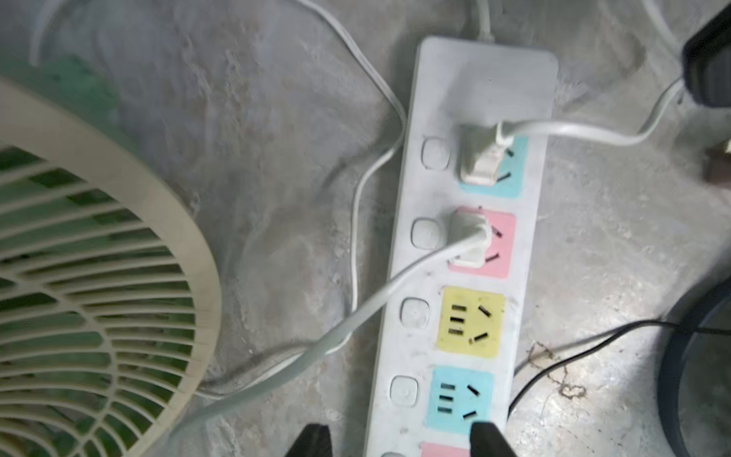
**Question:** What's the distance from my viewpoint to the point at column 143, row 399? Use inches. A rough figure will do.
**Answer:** Approx. 7 inches

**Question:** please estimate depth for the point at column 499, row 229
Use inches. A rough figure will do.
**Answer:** Approx. 7 inches

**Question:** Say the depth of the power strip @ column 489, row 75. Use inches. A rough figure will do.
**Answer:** Approx. 7 inches

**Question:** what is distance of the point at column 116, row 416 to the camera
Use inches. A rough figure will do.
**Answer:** Approx. 7 inches

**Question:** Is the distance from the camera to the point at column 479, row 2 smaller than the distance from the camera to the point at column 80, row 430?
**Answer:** No

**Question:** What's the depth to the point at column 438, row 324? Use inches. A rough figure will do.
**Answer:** Approx. 7 inches

